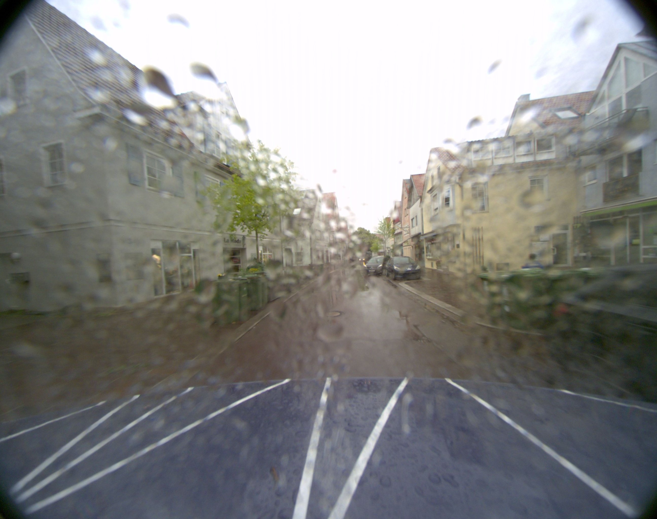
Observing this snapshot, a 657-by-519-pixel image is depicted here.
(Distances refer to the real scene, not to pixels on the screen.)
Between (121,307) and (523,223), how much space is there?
19.9m

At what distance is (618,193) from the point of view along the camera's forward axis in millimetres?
11117

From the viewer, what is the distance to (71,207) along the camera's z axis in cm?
729

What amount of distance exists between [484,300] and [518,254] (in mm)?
12292

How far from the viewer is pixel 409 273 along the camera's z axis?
14.1 metres

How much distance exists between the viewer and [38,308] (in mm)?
8045

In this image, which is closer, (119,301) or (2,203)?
(119,301)

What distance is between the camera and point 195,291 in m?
10.4

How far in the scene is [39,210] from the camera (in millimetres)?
7681

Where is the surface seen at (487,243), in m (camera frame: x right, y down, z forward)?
(9.88, -1.16, 14.44)

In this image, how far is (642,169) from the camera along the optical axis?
33.3 feet

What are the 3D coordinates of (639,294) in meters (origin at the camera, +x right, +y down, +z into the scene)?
(2.68, 0.28, 2.00)

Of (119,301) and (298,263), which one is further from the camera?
(298,263)

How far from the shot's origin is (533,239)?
13856mm

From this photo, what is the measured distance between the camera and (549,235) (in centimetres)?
1372

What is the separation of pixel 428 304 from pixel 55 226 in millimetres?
12565

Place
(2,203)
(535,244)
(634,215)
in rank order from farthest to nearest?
1. (535,244)
2. (634,215)
3. (2,203)

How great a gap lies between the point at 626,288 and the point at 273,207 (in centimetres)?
814

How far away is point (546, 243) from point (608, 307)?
15496mm

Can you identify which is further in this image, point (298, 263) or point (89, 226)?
point (298, 263)

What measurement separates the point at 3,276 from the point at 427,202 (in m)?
26.2

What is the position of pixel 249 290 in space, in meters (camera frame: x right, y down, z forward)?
(-2.39, 0.85, 6.88)

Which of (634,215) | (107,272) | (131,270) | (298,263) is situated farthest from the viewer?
(298,263)
